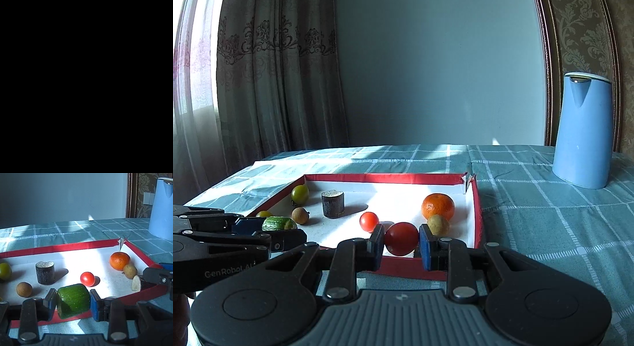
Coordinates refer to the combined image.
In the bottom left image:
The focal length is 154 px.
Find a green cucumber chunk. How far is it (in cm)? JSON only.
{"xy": [73, 301], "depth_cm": 13.5}
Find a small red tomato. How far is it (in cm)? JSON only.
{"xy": [87, 279], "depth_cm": 26.5}
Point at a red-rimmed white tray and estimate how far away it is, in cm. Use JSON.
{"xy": [57, 248], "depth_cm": 35.1}
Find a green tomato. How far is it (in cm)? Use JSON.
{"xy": [3, 271], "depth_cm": 26.8}
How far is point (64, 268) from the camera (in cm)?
32.0
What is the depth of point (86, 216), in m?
1.146
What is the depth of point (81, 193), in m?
1.065
